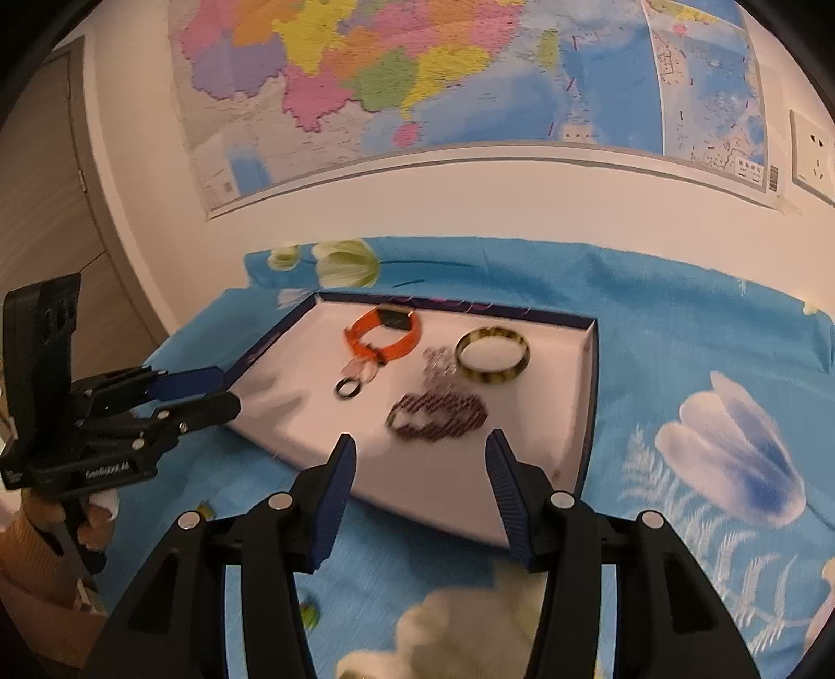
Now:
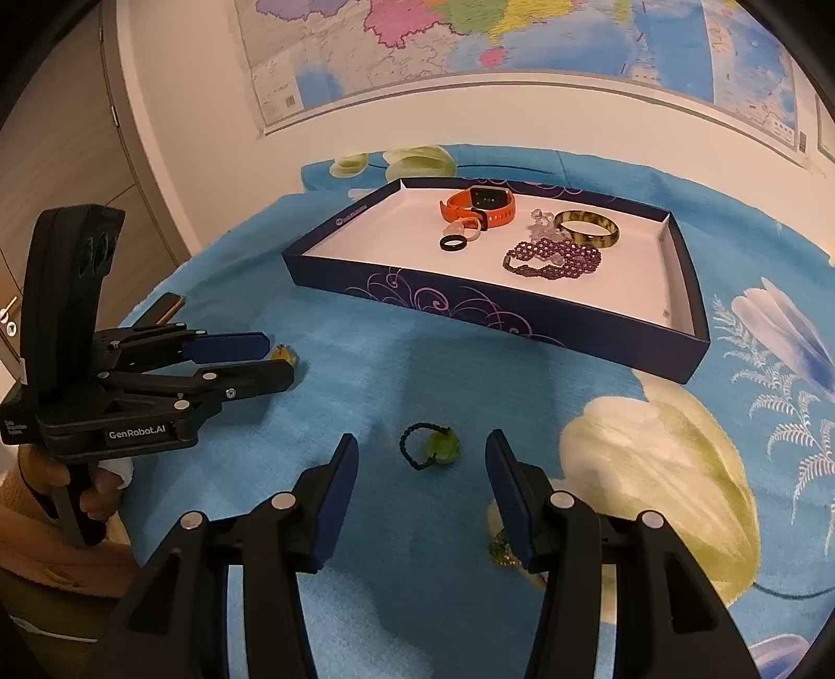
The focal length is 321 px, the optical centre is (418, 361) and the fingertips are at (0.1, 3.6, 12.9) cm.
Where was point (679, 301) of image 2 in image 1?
[573, 454]
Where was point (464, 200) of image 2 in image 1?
[370, 323]
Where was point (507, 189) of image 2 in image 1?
[411, 309]
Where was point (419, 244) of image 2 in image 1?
[319, 386]
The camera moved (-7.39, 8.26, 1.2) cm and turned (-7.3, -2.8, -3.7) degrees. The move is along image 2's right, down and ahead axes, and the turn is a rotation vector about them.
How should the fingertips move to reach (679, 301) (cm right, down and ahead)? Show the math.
Same point in image 1: (573, 454)
Lens distortion: too large to triangulate
Depth ≈ 15.6 cm
Right of the camera ≈ 17.1 cm
Down from the camera ≈ -4.0 cm
From the fingertips = (right, down, depth) − fingertips = (17.1, -4.0, 15.6) − (0.1, 3.6, 12.9) = (17.0, -7.6, 2.7) cm
If I closed now, would that point be between the fingertips? no
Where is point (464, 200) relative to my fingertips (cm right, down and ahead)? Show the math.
Same point in image 1: (370, 323)
Lens distortion: too large to triangulate
Depth ≈ 29.5 cm
Right of the camera ≈ 4.7 cm
Down from the camera ≈ -16.4 cm
From the fingertips = (right, down, depth) − fingertips = (4.7, -16.4, 29.5) − (0.1, 3.6, 12.9) = (4.6, -20.0, 16.6) cm
If I closed now, would that point be between the fingertips? no
